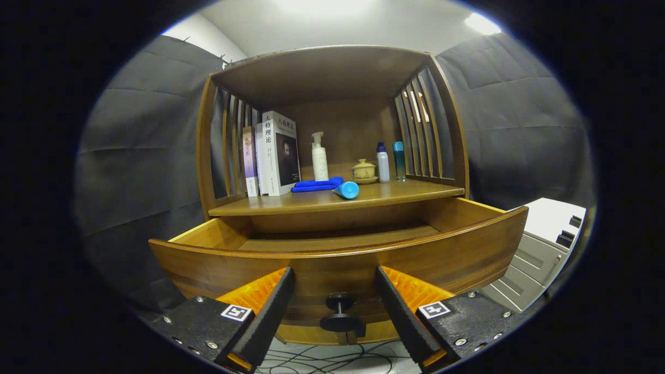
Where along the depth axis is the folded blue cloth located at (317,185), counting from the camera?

Looks like 50.0 cm.

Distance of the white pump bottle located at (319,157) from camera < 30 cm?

No

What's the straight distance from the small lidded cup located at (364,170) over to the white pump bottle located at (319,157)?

About 14.4 cm.

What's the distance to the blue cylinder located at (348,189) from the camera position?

Estimated at 31.8 cm.

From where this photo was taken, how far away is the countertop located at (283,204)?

Its depth is about 33.2 cm.

